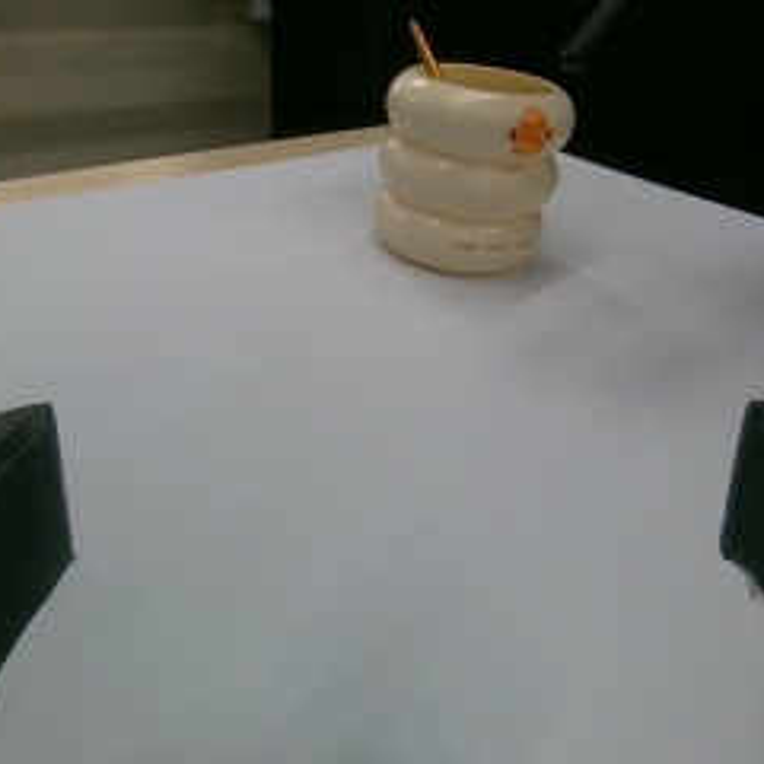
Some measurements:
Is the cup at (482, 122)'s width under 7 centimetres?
No
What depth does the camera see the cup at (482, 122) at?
340 millimetres.
